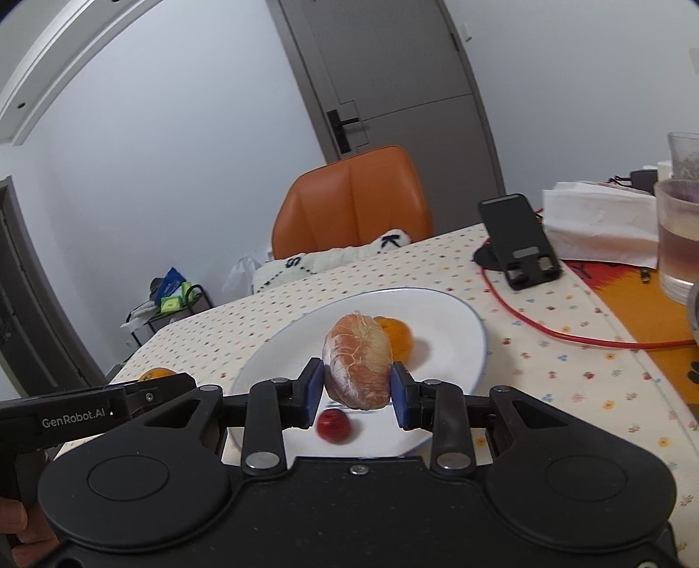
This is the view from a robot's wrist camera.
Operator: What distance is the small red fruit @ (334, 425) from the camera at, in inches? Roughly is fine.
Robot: 8 in
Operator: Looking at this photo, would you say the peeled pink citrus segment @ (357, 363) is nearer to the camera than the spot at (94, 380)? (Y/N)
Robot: Y
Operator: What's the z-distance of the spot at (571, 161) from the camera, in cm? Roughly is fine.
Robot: 89 cm
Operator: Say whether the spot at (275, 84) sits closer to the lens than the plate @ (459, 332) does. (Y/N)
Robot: N
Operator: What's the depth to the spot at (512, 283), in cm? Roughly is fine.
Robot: 31 cm
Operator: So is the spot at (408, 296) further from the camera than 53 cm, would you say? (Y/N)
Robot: N
